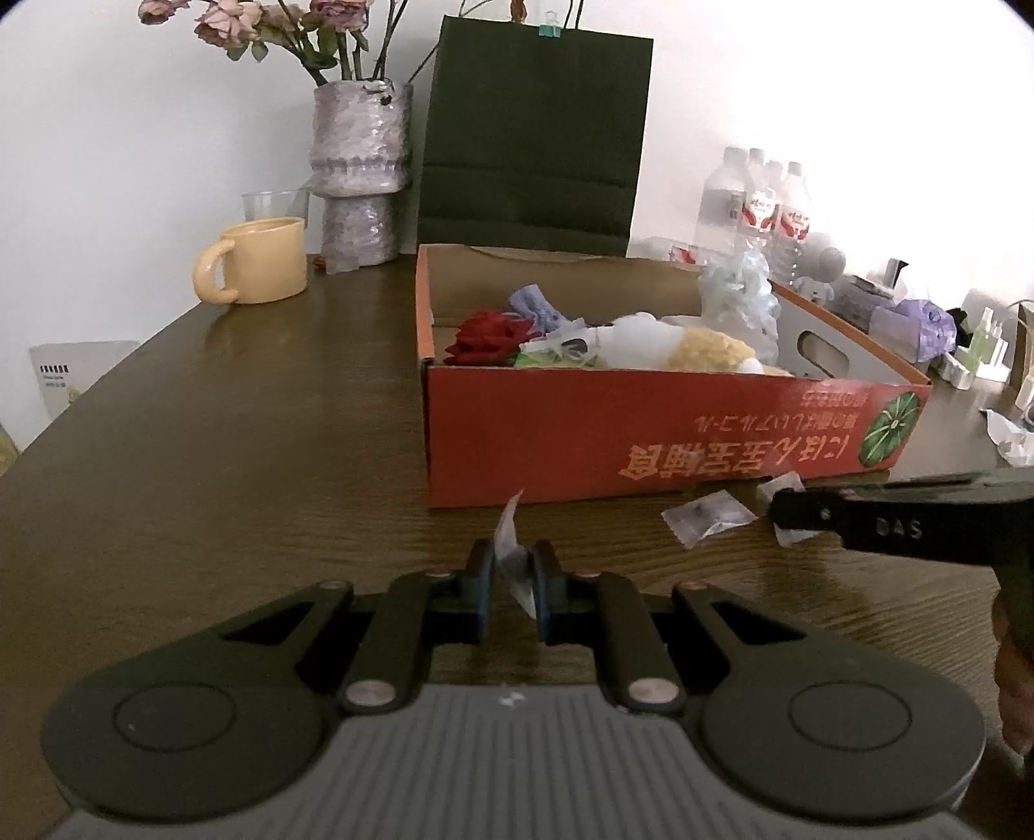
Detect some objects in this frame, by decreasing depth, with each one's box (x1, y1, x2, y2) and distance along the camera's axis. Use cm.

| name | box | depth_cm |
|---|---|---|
| clear plastic bottle | [693, 146, 747, 254] | 61.0 |
| clear plastic bottle | [768, 162, 812, 286] | 58.7 |
| clear plastic bottle | [737, 148, 778, 251] | 58.2 |
| clear plastic bottle | [765, 160, 784, 186] | 56.6 |
| black paper bag | [417, 17, 653, 256] | 48.6 |
| silver vase | [310, 80, 412, 198] | 47.4 |
| clear glass cup | [242, 187, 310, 227] | 47.3 |
| yellow mug | [193, 217, 308, 304] | 41.8 |
| clear plastic bag | [699, 249, 780, 366] | 30.3 |
| red cloth flower | [445, 311, 539, 366] | 30.0 |
| red cardboard box | [416, 245, 931, 507] | 18.7 |

